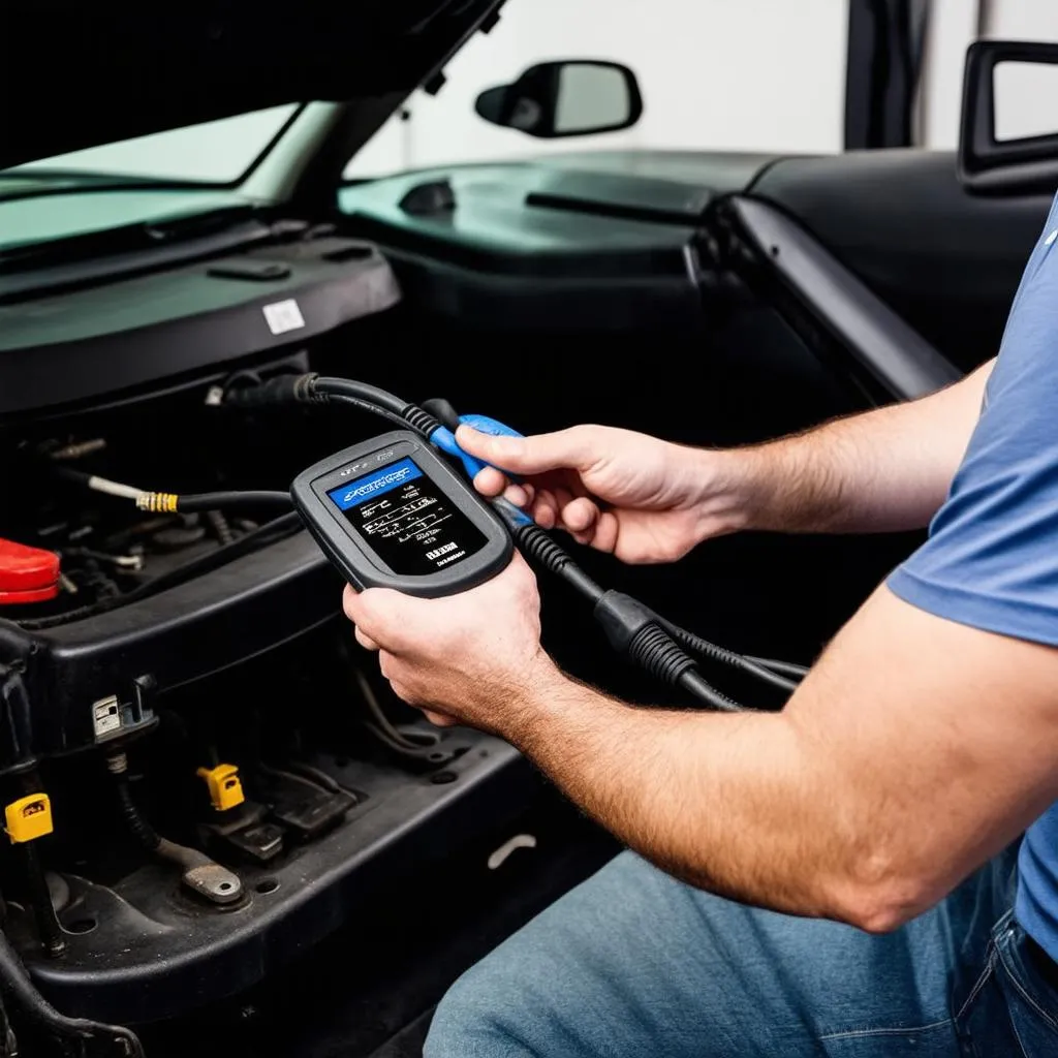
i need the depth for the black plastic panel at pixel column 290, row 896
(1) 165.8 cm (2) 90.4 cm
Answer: 1
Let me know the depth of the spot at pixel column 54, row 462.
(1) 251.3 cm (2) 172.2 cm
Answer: 2
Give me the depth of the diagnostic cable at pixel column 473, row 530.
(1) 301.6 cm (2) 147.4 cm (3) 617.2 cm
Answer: 2
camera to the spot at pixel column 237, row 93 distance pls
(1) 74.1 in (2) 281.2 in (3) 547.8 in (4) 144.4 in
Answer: 1
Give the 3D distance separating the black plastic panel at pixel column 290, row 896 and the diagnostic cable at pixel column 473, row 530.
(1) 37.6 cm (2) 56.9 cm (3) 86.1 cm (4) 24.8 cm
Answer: 1
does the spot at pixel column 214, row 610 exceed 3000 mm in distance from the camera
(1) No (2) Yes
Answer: 1
